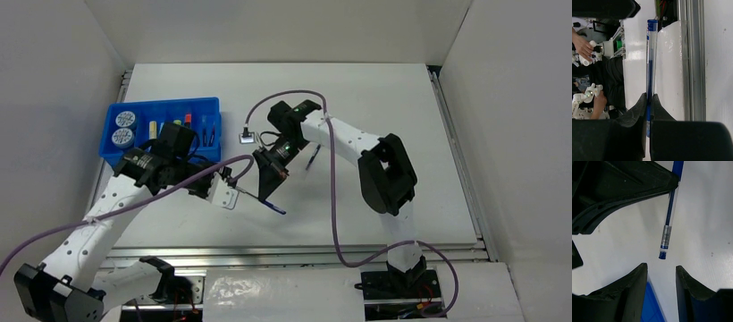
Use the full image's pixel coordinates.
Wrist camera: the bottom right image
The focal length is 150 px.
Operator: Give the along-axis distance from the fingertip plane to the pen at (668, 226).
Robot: 3.9cm
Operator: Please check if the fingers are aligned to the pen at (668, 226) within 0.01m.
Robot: no
